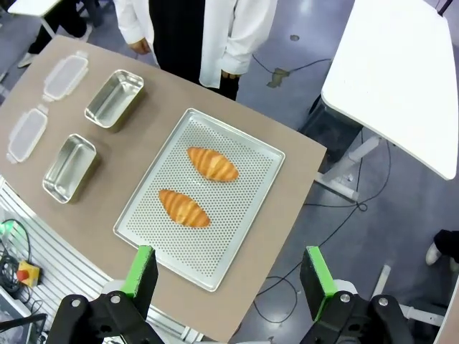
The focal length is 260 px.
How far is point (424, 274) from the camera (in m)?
1.414
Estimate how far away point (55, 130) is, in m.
0.715
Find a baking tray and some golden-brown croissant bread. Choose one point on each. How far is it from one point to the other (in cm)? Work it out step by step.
Baking tray: pixel (199, 254), depth ≈ 62.5 cm
Golden-brown croissant bread: pixel (183, 211), depth ≈ 60.8 cm
Gap across the image ≈ 11.8 cm
Depth gap = 62.5 - 60.8 = 1.7 cm
Straight-line distance = √(gap across the image² + depth gap²) = √(11.8² + 1.7²) = 11.9 cm
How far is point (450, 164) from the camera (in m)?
0.703
